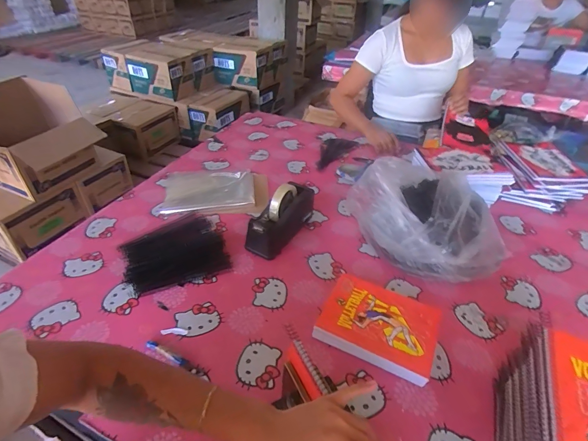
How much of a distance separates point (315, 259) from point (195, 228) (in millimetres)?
320

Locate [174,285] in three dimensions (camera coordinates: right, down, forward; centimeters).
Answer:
(-26.1, 14.1, 72.9)

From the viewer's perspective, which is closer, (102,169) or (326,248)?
(326,248)

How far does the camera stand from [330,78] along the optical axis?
2.441 meters

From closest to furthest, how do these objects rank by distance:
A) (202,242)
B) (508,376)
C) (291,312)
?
(508,376), (291,312), (202,242)

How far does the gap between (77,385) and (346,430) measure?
292 millimetres

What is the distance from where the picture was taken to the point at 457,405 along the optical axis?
1.870 ft

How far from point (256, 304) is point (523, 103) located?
209.4 cm

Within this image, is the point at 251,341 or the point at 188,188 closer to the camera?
the point at 251,341

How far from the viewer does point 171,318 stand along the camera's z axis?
0.670 meters

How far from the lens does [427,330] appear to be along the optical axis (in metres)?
0.625

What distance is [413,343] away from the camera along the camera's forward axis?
61.1cm

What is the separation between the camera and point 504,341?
26.47 inches

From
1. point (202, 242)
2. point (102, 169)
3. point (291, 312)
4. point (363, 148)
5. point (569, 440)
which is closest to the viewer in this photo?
point (569, 440)

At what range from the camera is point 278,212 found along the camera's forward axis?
816 mm

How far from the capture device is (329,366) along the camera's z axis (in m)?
0.608

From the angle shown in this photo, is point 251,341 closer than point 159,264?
Yes

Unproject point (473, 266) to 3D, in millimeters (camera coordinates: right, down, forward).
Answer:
(364, 94, 708)

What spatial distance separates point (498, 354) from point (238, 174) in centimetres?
81.2

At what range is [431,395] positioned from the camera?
0.580 meters

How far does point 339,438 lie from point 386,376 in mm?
284

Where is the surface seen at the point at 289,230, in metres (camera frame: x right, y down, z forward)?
(-0.013, 0.024, 0.840)

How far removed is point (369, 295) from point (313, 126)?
0.905 m
